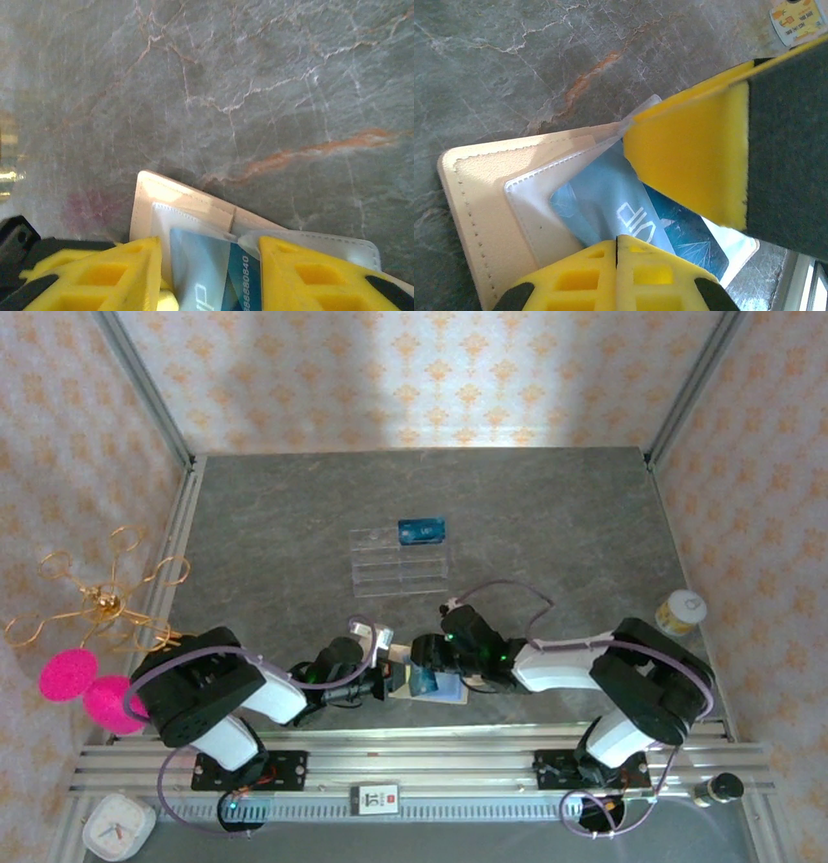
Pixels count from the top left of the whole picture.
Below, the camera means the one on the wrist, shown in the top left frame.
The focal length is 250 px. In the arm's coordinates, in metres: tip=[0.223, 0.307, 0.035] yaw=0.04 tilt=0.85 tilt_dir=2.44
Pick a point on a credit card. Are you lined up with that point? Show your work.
Credit card: at (206, 272)
Where the gripper would land if it went straight down: (228, 242)
Error right in the image ≈ -0.011 m
Error up in the image ≈ -0.015 m
Image right, in the arm's axes = (cos(yaw), sin(yaw)) = (cos(0.04), sin(0.04)) = (0.999, 0.040)
Image up, in the arm's axes = (-sin(yaw), cos(yaw)) = (-0.040, 0.999)
Move = error right * image right + error up * image up = -0.011 * (0.999, 0.040) + (-0.015) * (-0.040, 0.999) = (-0.010, -0.015) m
Goal = tip + move = (0.223, 0.307) + (-0.010, -0.015) = (0.213, 0.292) m
Length of the move = sqrt((-0.010)^2 + (-0.015)^2) = 0.018 m
Lined up (within 0.02 m)? 0.018 < 0.02, so yes
